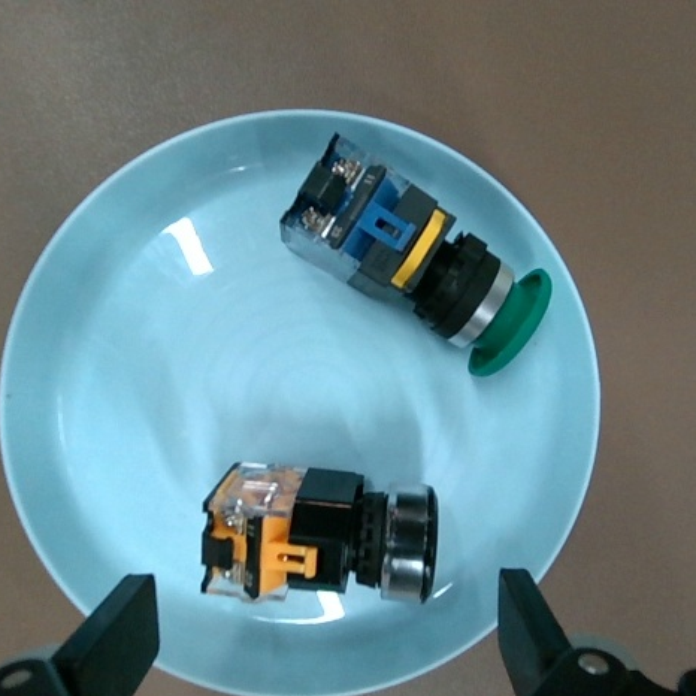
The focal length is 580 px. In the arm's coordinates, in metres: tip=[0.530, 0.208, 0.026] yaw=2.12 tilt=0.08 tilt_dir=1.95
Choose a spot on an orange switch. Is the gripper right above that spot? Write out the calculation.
Orange switch: at (318, 536)
Spot straight below the gripper: (331, 583)
Gap right in the image ≈ -0.002 m
Gap up in the image ≈ 0.013 m
Image right, in the arm's axes = (cos(yaw), sin(yaw)) = (cos(2.12), sin(2.12)) = (-0.522, 0.853)
Image up, in the arm's axes = (-sin(yaw), cos(yaw)) = (-0.853, -0.522)
Move = gap right × image right + gap up × image up = -0.002 × (-0.522, 0.853) + 0.013 × (-0.853, -0.522) = (-0.010, -0.008) m
Goal = tip + move = (0.530, 0.208) + (-0.010, -0.008) = (0.520, 0.200) m
Length of the move = √((-0.010)² + (-0.008)²) = 0.013 m
Lined up (within 0.02 m)? 0.013 < 0.02, so yes
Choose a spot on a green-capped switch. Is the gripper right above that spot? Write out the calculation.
Green-capped switch: at (411, 259)
Spot straight below the gripper: (331, 583)
Gap right in the image ≈ 0.025 m
Gap up in the image ≈ 0.090 m
Image right, in the arm's axes = (cos(yaw), sin(yaw)) = (cos(2.12), sin(2.12)) = (-0.522, 0.853)
Image up, in the arm's axes = (-sin(yaw), cos(yaw)) = (-0.853, -0.522)
Move = gap right × image right + gap up × image up = 0.025 × (-0.522, 0.853) + 0.090 × (-0.853, -0.522) = (-0.090, -0.026) m
Goal = tip + move = (0.530, 0.208) + (-0.090, -0.026) = (0.440, 0.182) m
Length of the move = √((-0.090)² + (-0.026)²) = 0.094 m
Lined up (within 0.02 m)? 0.094 ≥ 0.02, so no
